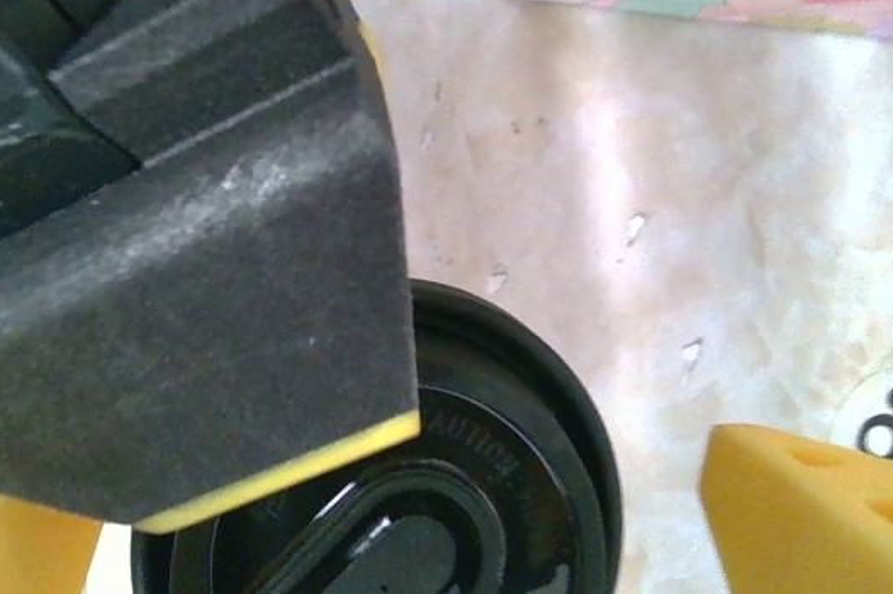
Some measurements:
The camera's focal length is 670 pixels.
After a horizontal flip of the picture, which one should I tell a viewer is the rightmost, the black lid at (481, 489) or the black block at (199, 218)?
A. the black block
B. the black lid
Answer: A. the black block
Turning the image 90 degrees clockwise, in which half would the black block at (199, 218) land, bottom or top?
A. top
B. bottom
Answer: A. top
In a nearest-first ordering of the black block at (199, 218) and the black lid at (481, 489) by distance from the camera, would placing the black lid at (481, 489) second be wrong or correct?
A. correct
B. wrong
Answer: A. correct
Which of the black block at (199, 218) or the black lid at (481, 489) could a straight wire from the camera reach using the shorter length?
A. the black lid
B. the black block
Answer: B. the black block
